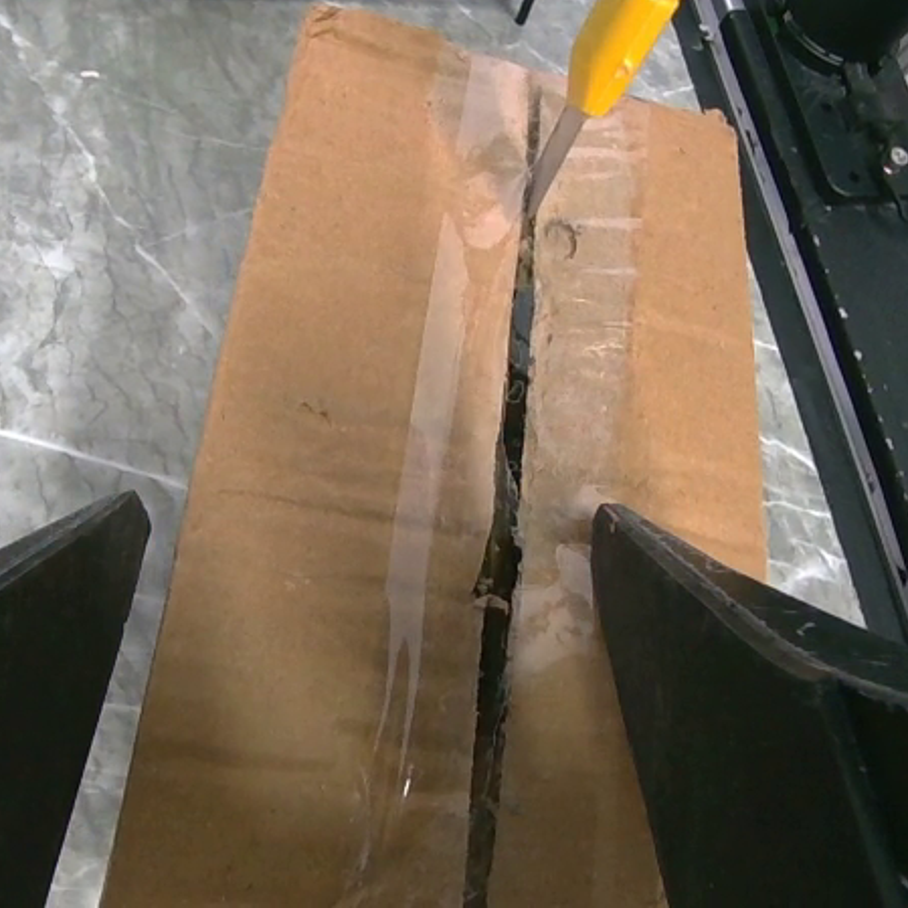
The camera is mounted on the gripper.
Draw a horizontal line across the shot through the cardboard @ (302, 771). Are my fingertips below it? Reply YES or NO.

NO

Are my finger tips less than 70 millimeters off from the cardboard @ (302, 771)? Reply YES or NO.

YES

